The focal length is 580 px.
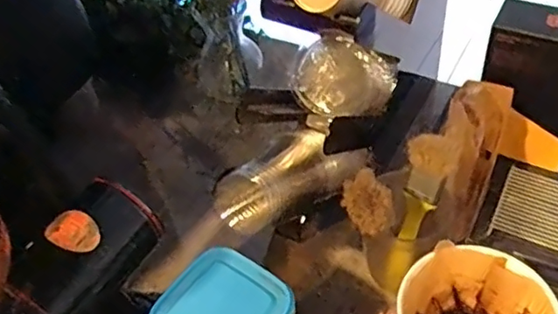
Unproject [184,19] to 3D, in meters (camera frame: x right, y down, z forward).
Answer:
(-0.139, -0.202, 0.850)

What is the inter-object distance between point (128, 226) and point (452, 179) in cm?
35.6

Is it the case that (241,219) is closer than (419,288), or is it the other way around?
(419,288)

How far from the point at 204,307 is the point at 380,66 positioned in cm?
31.9

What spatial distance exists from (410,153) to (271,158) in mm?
135

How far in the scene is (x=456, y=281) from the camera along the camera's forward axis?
1.506 ft

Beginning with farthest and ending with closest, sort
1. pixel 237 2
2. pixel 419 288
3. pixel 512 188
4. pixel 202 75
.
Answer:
pixel 202 75 > pixel 237 2 > pixel 512 188 > pixel 419 288

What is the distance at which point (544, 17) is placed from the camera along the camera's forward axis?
24.46 inches

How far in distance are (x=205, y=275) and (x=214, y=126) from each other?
43.5 cm

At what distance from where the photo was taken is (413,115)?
839 mm

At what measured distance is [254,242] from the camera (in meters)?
0.71

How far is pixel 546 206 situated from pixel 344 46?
0.28 m

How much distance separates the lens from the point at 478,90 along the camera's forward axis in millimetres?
650

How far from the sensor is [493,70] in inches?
25.97

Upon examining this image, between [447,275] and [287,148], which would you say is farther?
[287,148]

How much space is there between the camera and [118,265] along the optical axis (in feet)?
1.60

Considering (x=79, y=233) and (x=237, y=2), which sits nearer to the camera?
(x=79, y=233)

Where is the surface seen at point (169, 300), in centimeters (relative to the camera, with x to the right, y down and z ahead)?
(-9.0, 11.8, 48.0)

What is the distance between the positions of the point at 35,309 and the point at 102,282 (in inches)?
2.35

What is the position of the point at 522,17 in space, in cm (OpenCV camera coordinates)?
(26.3, -15.1, 61.8)

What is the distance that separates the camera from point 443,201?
0.64 meters

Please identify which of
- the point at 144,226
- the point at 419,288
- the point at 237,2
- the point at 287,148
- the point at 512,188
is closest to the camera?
the point at 419,288

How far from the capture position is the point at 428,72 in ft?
2.69
